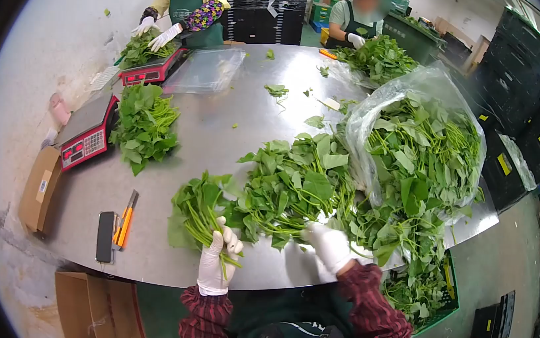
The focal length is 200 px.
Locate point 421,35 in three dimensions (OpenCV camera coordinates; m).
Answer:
(1.790, -1.685, 1.543)

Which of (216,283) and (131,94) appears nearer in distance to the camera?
(216,283)

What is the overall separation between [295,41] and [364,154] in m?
2.317

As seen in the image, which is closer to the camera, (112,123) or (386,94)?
(386,94)

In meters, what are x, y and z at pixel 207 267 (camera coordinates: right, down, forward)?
(-0.112, 0.171, 0.317)

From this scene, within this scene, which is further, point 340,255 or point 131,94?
point 131,94

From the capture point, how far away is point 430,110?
0.460 meters

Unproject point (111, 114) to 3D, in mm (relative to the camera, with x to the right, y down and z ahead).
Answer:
(-741, -258, 706)

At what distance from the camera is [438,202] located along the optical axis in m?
0.461

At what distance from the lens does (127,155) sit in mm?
584

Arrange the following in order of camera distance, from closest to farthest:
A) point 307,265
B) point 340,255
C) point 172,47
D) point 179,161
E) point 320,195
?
1. point 340,255
2. point 307,265
3. point 320,195
4. point 179,161
5. point 172,47

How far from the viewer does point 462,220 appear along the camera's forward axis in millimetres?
518

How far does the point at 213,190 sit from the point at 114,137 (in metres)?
0.618

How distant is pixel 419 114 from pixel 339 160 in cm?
28.1

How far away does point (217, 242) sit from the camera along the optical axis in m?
0.325

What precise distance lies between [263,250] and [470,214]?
0.813 metres

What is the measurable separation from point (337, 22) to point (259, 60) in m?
0.708

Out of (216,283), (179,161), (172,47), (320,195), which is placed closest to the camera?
(216,283)

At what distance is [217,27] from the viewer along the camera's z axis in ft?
3.484

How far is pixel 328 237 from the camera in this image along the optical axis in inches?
14.35

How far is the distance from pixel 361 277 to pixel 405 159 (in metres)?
0.330

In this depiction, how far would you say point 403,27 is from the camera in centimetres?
168.1

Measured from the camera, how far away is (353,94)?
35.13 inches
